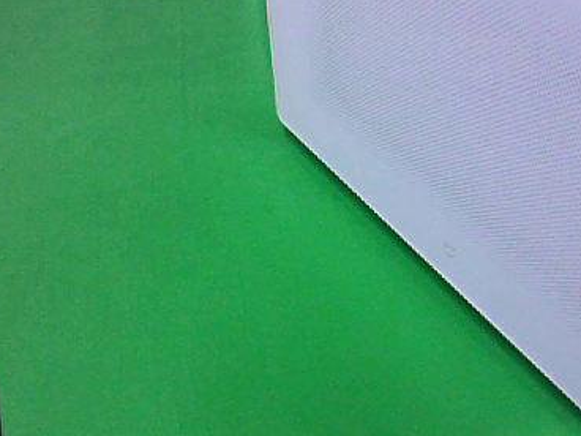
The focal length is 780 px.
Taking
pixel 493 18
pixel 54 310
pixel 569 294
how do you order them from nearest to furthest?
pixel 493 18
pixel 569 294
pixel 54 310

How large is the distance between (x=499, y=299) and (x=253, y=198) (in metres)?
0.183

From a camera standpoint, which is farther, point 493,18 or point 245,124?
point 245,124

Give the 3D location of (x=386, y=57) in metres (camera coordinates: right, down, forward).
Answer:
(0.045, -0.075, 0.364)

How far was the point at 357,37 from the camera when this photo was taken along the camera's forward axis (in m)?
0.378

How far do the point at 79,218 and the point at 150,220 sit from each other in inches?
1.83

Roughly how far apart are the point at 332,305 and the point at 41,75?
31.4cm

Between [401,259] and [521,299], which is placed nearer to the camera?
[521,299]

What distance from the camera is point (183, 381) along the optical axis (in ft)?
1.377

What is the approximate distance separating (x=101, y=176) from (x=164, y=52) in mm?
137

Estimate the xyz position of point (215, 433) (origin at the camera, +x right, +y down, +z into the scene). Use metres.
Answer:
(-0.038, 0.109, 0.398)

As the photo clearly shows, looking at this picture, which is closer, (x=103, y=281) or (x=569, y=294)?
(x=569, y=294)

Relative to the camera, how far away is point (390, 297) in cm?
44.5

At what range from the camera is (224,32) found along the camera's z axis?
627mm

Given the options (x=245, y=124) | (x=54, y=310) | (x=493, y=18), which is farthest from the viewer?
(x=245, y=124)

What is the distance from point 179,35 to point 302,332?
304 millimetres

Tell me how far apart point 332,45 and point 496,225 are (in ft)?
0.426

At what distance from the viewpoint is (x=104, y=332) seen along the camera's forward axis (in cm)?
44.4

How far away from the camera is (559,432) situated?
15.17 inches

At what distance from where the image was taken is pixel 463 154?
346 mm

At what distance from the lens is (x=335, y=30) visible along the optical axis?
0.395m

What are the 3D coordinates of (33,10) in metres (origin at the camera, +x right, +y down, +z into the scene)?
(-0.217, -0.176, 0.668)

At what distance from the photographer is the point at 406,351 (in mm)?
421
